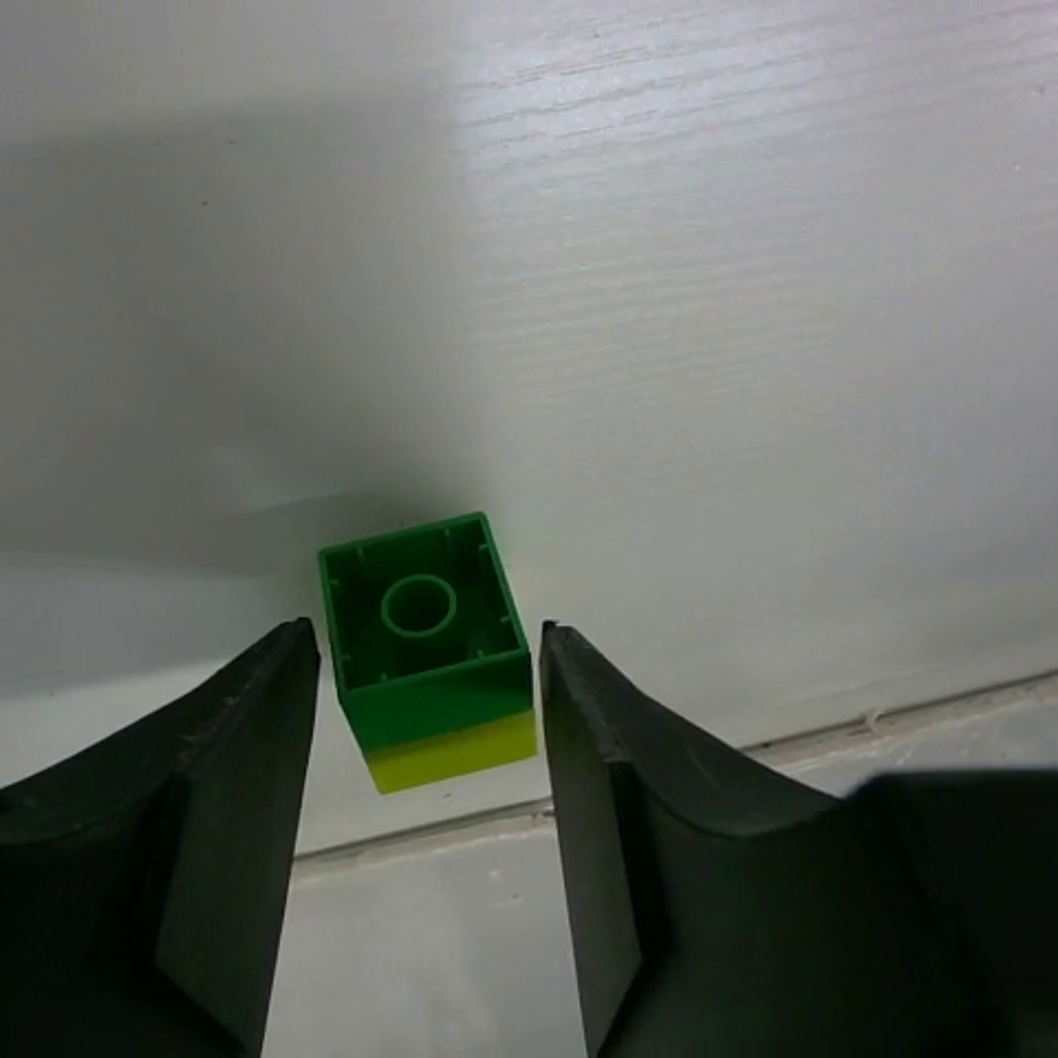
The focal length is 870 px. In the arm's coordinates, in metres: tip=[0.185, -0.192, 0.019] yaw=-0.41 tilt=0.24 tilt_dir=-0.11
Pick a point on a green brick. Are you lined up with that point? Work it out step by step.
Green brick: pixel (428, 649)
Going straight down, the gripper lands at: (425, 637)
Error right in the picture ~ 0.000 m
Error up in the picture ~ 0.003 m
Picture right, in the arm's axes = (cos(yaw), sin(yaw)) = (cos(-0.41), sin(-0.41)) = (0.917, -0.399)
Picture up, in the arm's axes = (-sin(yaw), cos(yaw)) = (0.399, 0.917)
Move = error right * picture right + error up * picture up = 0.000 * (0.917, -0.399) + 0.003 * (0.399, 0.917) = (0.001, 0.003) m
Goal = tip + move = (0.185, -0.192) + (0.001, 0.003) = (0.186, -0.189) m
Distance to move = sqrt(0.001**2 + 0.003**2) = 0.003 m
Lined up (within 0.02 m)? 0.003 < 0.02, so yes
